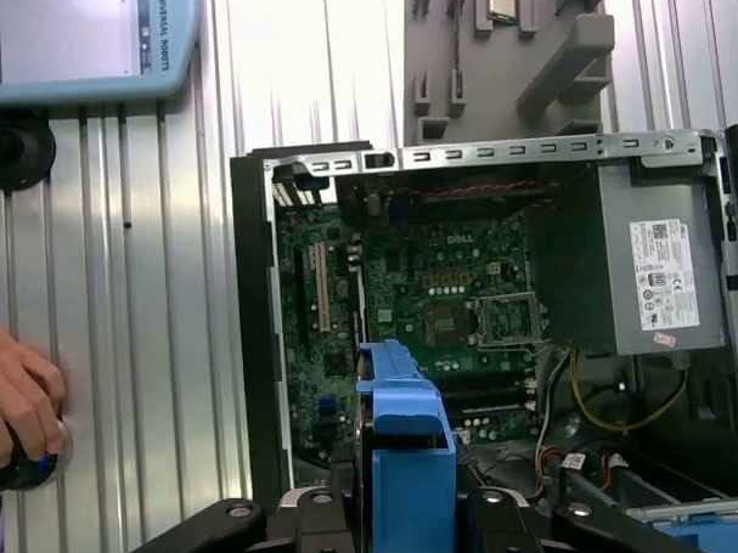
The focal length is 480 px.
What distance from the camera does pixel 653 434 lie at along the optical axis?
1.485 ft

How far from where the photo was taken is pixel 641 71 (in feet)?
1.710

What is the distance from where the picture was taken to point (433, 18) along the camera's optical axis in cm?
50.8

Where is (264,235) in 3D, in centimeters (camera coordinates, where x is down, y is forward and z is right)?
(-2.8, 32.3, -7.0)

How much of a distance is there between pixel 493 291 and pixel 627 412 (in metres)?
0.186

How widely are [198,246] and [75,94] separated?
0.624 feet

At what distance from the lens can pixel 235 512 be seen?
10.5cm

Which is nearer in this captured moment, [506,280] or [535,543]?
[535,543]

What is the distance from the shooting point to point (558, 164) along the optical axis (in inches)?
13.43

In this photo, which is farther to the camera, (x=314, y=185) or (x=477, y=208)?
(x=477, y=208)

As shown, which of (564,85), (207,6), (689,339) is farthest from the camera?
(207,6)

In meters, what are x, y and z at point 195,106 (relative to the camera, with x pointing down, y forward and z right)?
(-0.178, 0.503, -0.182)

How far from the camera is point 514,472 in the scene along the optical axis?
0.467 m

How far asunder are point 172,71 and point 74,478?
41.3 cm

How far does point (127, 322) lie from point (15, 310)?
0.117 m

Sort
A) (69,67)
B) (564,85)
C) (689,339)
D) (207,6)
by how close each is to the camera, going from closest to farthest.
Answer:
1. (689,339)
2. (564,85)
3. (69,67)
4. (207,6)

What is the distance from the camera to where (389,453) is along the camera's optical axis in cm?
12.1

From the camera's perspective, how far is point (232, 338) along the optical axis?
48.6cm

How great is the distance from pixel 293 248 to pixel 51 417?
0.271 m

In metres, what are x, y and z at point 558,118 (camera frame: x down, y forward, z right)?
(-0.166, 0.505, 0.199)

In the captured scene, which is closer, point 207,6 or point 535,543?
point 535,543

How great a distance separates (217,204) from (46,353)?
0.743 feet

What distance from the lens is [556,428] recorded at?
0.478 meters
